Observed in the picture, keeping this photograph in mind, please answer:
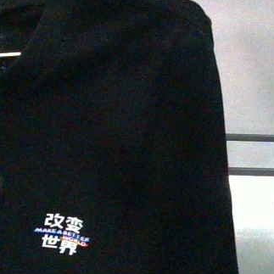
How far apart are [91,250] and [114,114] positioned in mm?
122

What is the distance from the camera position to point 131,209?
288mm

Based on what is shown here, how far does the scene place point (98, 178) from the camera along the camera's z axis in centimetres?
27.4

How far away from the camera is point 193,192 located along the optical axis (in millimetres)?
284

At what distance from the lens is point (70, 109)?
0.823ft

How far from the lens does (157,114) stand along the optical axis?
26.2 cm

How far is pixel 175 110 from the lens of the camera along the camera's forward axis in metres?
0.264

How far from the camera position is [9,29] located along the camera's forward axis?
0.787 ft

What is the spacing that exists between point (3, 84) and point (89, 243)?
5.94 inches

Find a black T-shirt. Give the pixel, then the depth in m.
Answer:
(117, 111), 0.254 m

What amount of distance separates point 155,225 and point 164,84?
0.393ft

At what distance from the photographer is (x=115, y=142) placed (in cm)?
26.2

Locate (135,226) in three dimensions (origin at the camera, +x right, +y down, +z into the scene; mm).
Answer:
(-2, 76, 292)

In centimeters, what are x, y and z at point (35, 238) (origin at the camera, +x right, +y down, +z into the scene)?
(-8.5, 8.5, 28.0)

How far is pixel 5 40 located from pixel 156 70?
0.115 meters
